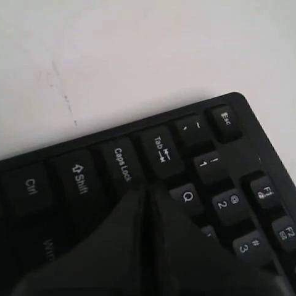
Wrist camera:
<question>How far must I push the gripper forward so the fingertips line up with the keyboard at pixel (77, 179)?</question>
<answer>It's 0.009 metres.</answer>
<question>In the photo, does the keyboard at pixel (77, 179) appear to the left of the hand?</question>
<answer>Yes.</answer>
